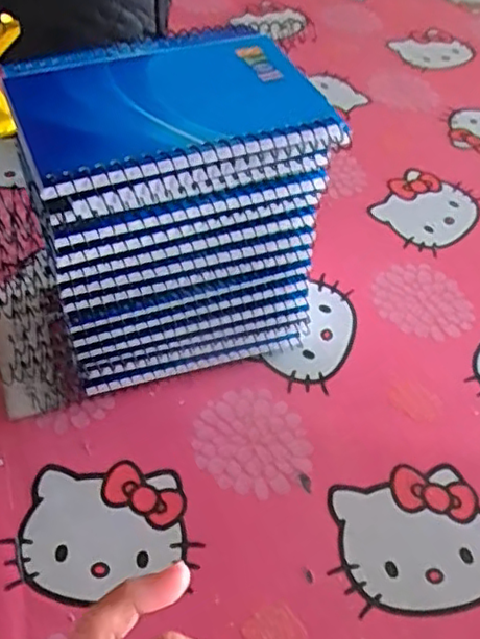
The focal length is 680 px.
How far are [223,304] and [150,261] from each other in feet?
0.188

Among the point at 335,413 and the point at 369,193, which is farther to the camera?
the point at 369,193

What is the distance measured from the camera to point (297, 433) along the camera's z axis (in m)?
0.377

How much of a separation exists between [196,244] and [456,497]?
7.36 inches

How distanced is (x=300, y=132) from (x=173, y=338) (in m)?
0.135

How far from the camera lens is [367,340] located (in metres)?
0.424

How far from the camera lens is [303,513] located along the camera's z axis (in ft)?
1.124

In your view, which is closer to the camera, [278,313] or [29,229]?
[29,229]

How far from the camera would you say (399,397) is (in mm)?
400

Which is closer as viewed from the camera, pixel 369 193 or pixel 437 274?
pixel 437 274

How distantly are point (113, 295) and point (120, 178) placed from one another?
0.079 m

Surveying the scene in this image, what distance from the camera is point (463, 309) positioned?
448mm

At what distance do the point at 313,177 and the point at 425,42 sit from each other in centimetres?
46.0

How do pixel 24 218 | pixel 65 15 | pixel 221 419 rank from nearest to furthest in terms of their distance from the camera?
1. pixel 24 218
2. pixel 221 419
3. pixel 65 15

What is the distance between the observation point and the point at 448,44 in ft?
2.283

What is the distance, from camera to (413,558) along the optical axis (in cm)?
33.0

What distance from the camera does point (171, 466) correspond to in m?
0.354

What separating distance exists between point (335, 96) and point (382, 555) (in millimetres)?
427

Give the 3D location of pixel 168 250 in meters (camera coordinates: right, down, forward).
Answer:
(-0.034, -0.032, 0.321)

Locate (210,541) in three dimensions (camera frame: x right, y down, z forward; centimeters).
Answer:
(-1.5, 10.9, 33.1)

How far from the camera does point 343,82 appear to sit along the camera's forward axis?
0.629m

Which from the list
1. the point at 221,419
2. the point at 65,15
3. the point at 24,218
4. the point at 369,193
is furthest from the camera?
the point at 65,15

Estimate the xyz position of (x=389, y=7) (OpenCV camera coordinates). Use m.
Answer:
(0.162, -0.338, 0.748)
